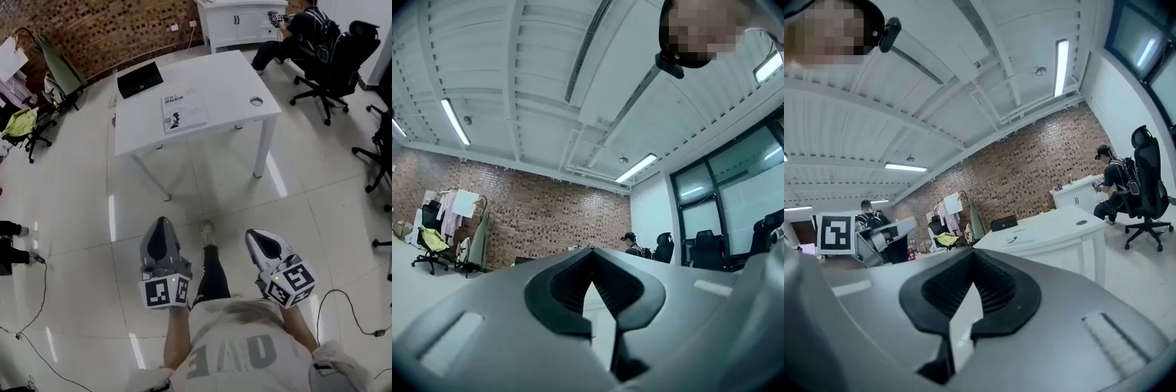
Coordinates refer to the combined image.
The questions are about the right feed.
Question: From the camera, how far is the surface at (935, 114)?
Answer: About 1.8m

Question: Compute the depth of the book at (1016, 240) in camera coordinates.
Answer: About 0.6m

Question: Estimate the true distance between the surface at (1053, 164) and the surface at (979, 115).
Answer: About 1.9m

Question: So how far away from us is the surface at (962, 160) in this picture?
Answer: About 3.2m

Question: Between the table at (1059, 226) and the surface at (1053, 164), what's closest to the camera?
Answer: The table at (1059, 226)

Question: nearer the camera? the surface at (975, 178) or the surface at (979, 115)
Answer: The surface at (979, 115)

